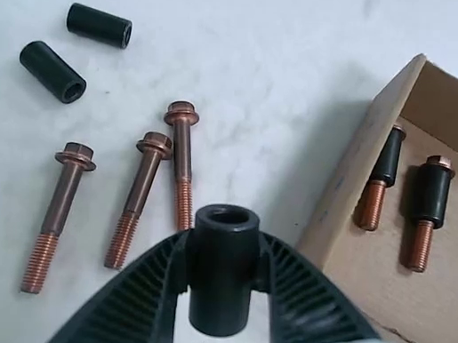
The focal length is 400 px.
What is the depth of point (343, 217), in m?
0.19
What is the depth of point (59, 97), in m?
0.22
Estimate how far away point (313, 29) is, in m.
0.29
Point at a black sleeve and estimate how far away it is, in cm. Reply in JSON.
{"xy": [223, 293], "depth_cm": 12.1}
